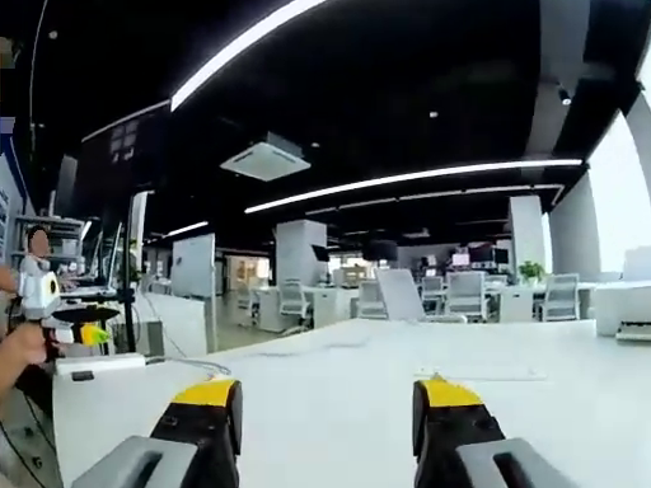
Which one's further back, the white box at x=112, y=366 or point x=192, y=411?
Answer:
The white box at x=112, y=366 sits farther back.
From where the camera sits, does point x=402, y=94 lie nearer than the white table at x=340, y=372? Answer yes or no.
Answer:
no
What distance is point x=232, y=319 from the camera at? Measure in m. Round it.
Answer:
I'd estimate 4.82 m.
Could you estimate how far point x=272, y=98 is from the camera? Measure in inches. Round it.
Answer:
Point x=272, y=98 sits about 97 in away.
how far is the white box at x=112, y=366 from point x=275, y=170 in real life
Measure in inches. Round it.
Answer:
I'd say 140 in.
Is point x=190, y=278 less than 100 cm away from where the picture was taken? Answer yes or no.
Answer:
no
